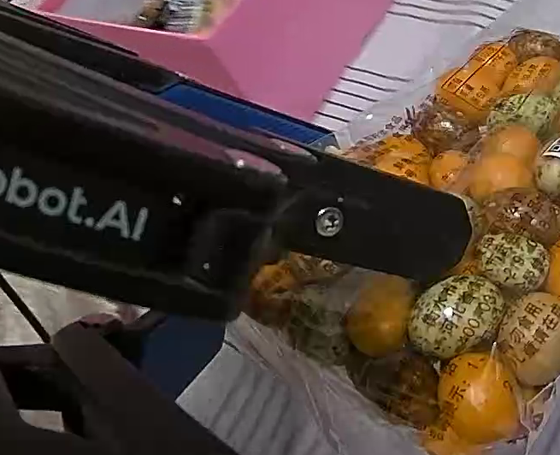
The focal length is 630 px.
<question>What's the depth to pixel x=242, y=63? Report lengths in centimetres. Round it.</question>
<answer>35</answer>
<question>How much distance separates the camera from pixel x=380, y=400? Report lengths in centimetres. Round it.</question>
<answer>13</answer>
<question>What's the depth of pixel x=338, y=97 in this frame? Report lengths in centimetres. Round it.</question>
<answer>41</answer>
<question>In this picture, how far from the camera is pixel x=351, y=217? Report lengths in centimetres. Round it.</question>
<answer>11</answer>
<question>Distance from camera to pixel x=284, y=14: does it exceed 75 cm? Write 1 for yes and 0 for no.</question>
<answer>0</answer>
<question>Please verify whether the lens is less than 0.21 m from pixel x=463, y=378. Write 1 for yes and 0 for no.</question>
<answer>1</answer>
